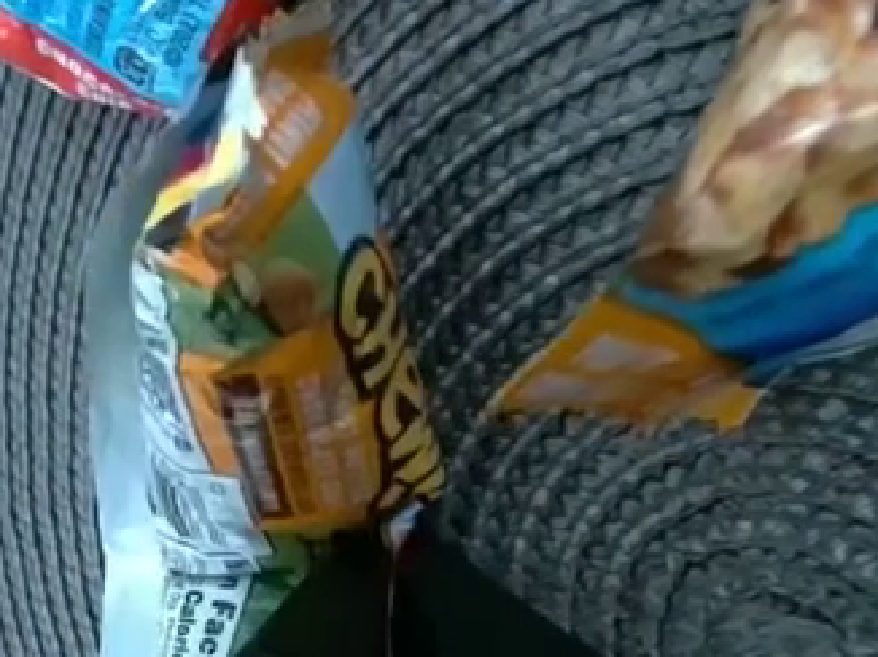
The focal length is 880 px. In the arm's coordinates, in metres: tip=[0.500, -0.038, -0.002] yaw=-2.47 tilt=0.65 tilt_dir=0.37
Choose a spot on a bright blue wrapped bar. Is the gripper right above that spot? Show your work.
Bright blue wrapped bar: at (871, 114)
Where the gripper would land: (395, 573)
Gap right in the picture ≈ 0.049 m
Gap up in the picture ≈ 0.045 m
Picture right, in the arm's axes = (cos(yaw), sin(yaw)) = (cos(-2.47), sin(-2.47)) = (-0.783, -0.622)
Picture up, in the arm's axes = (-sin(yaw), cos(yaw)) = (0.622, -0.783)
Move = gap right × picture right + gap up × picture up = 0.049 × (-0.783, -0.622) + 0.045 × (0.622, -0.783) = (-0.010, -0.066) m
Goal = tip + move = (0.500, -0.038) + (-0.010, -0.066) = (0.490, -0.104) m
Distance to move = √((-0.010)² + (-0.066)²) = 0.067 m
Lined up (within 0.02 m)? 0.067 ≥ 0.02, so no
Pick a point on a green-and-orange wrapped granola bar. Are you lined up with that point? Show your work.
Green-and-orange wrapped granola bar: at (251, 426)
Where the gripper would land: (395, 573)
Gap right in the picture ≈ -0.002 m
Gap up in the picture ≈ 0.022 m
Picture right, in the arm's axes = (cos(yaw), sin(yaw)) = (cos(-2.47), sin(-2.47)) = (-0.783, -0.622)
Picture up, in the arm's axes = (-sin(yaw), cos(yaw)) = (0.622, -0.783)
Move = gap right × picture right + gap up × picture up = -0.002 × (-0.783, -0.622) + 0.022 × (0.622, -0.783) = (0.015, -0.016) m
Goal = tip + move = (0.500, -0.038) + (0.015, -0.016) = (0.515, -0.054) m
Distance to move = √(0.015² + (-0.016)²) = 0.022 m
Lined up (within 0.02 m)? 0.022 ≥ 0.02, so no
